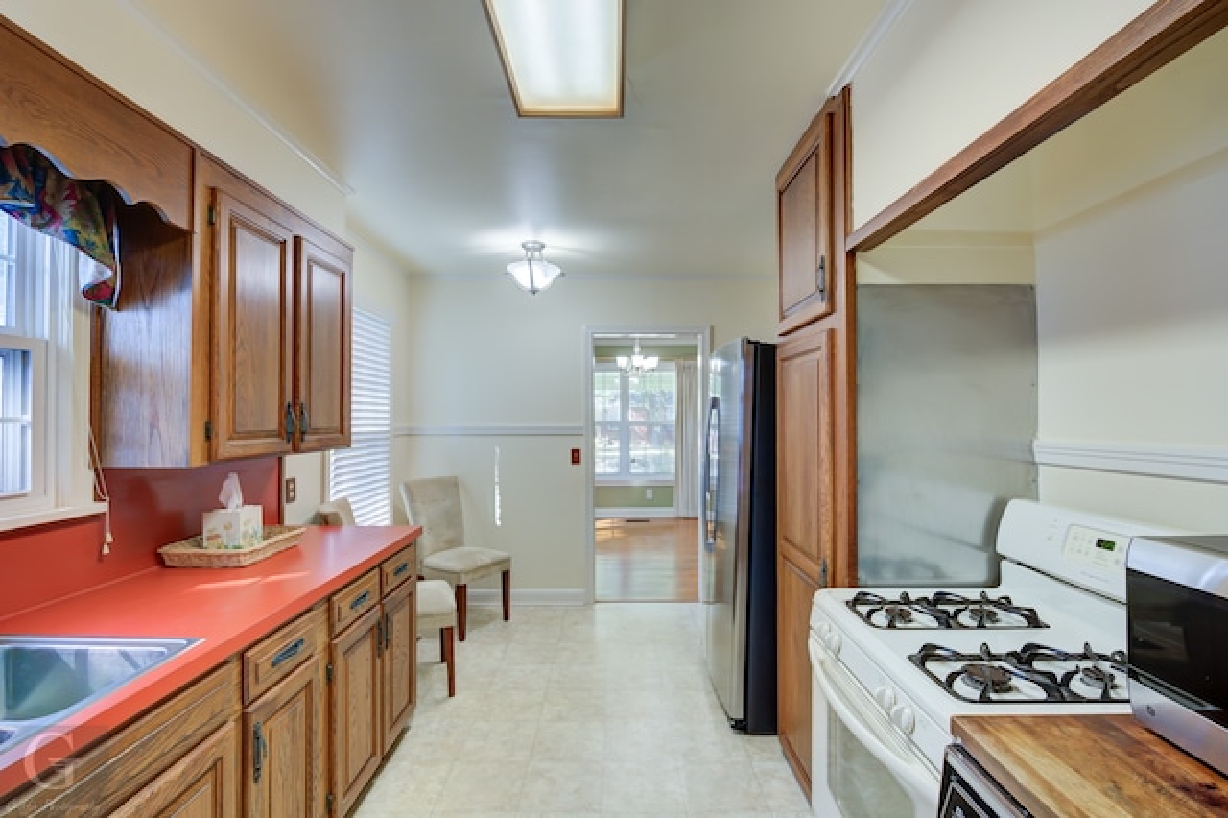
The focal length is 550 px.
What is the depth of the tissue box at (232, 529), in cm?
186.0
